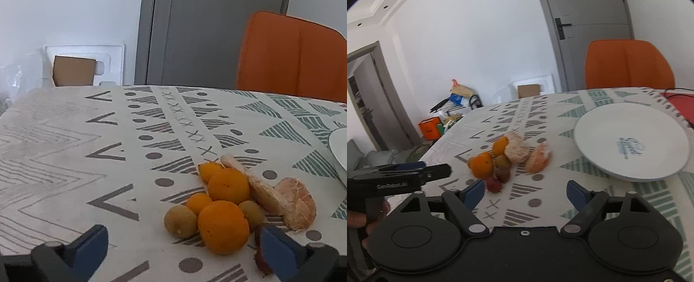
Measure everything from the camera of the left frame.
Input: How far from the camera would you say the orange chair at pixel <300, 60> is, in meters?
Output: 0.837 meters from the camera.
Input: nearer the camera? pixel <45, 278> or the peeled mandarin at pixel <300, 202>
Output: pixel <45, 278>
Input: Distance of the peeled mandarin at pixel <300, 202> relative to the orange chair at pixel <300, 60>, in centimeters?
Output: Roughly 70.1 centimeters in a straight line.
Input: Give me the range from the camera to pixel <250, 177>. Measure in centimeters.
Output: 27.0 centimeters or so.
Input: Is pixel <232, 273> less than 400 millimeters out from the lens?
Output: yes
